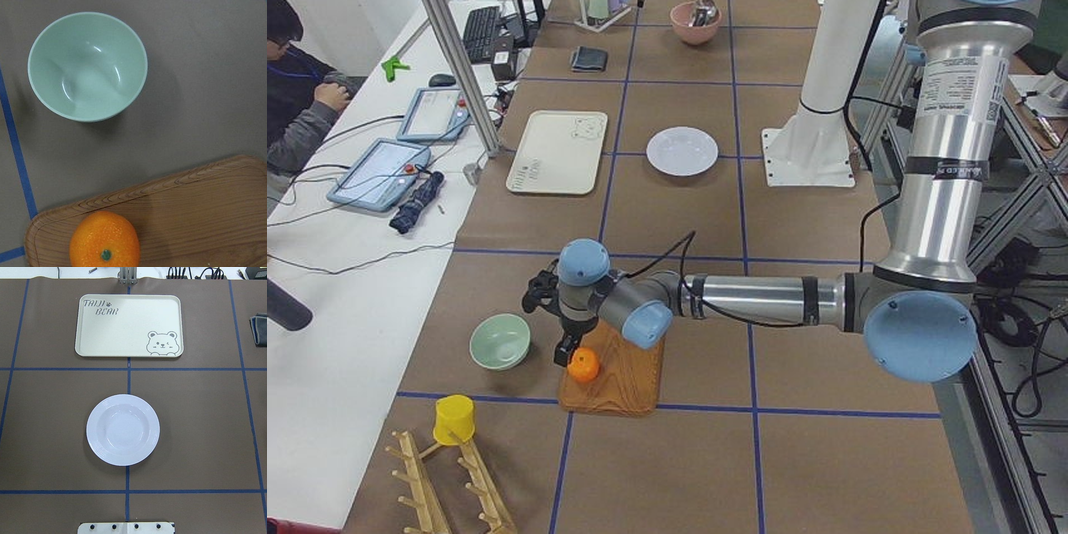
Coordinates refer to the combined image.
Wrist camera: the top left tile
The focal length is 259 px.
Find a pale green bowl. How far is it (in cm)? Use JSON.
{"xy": [87, 66], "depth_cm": 34.3}
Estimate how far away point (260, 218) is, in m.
0.290
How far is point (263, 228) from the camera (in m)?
0.288
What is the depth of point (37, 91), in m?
0.282
